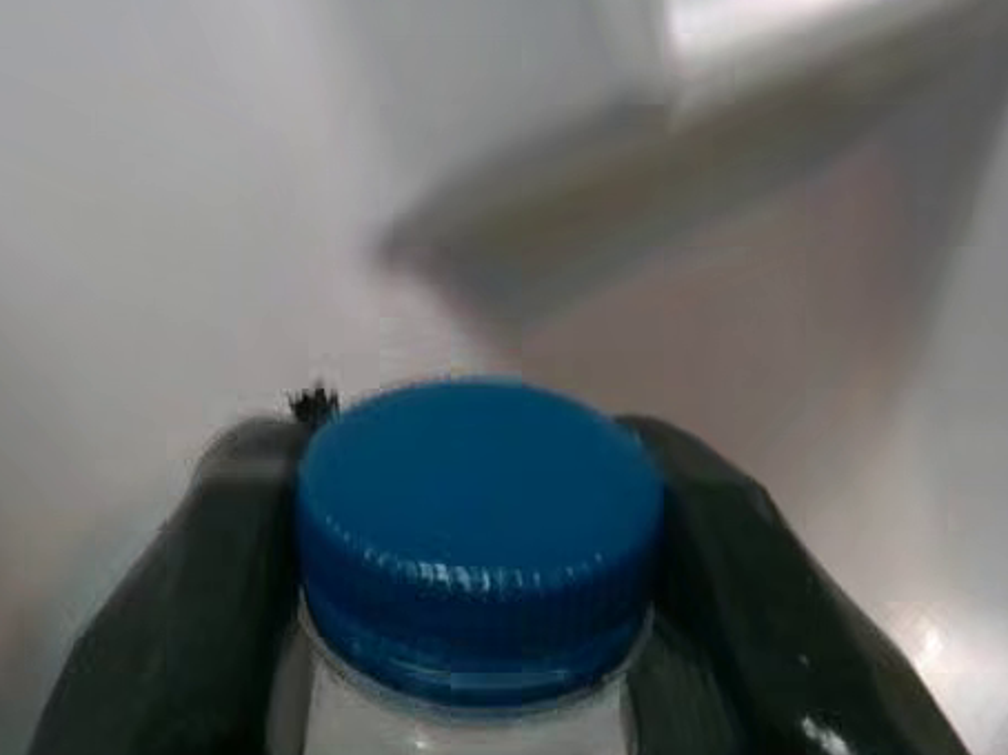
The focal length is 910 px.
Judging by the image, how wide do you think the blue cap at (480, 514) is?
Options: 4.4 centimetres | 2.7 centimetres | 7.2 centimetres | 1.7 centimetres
2.7 centimetres
